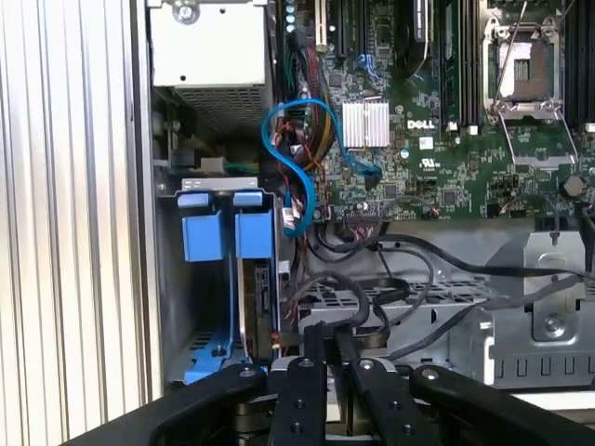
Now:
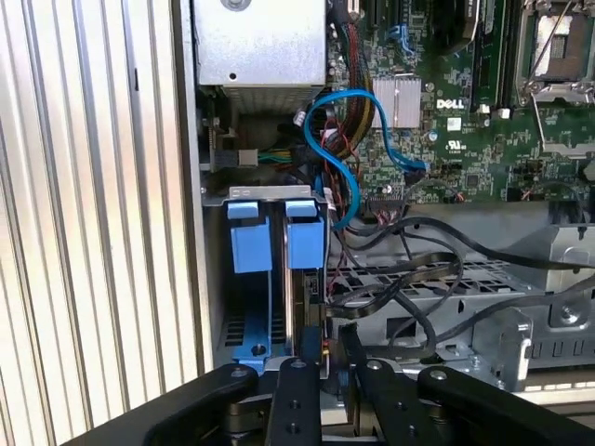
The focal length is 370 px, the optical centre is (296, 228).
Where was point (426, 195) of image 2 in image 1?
[403, 212]
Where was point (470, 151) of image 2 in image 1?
[445, 169]
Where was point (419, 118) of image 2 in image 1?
[390, 137]
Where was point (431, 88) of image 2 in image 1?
[401, 110]
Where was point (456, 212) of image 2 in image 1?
[437, 231]
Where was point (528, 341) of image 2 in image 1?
[491, 340]
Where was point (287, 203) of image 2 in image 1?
[236, 193]
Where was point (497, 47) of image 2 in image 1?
[457, 69]
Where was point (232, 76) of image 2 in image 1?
[183, 78]
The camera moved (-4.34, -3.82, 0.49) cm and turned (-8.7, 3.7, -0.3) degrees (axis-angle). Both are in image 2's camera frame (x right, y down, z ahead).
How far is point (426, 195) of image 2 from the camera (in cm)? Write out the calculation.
Same point in image 1: (403, 212)
Lens distortion: small
Corrected for the turn = (403, 212) rotated by (8.7, -3.7, 0.3) degrees = (379, 156)
Shift in x = 379 - 426 = -47 px
Pixels from centre = 379 - 296 = 83 px
Depth = (focal length * move right - pixels from centre * move ahead) / shift = (370 * (-4.34) - 83 * 0.49) / (-47) = (-1605.8 - 40.67) / (-47) = -1646.47 / (-47) = 35.0 cm
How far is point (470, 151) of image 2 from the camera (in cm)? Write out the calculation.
Same point in image 1: (445, 169)
Lens distortion: small
Corrected for the turn = (445, 169) rotated by (8.7, -3.7, 0.3) degrees = (423, 112)
Shift in x = 423 - 470 = -47 px
Pixels from centre = 423 - 296 = 127 px
Depth = (focal length * move right - pixels from centre * move ahead) / shift = (370 * (-4.34) - 127 * 0.49) / (-47) = (-1605.8 - 62.23) / (-47) = -1668.03 / (-47) = 35.5 cm
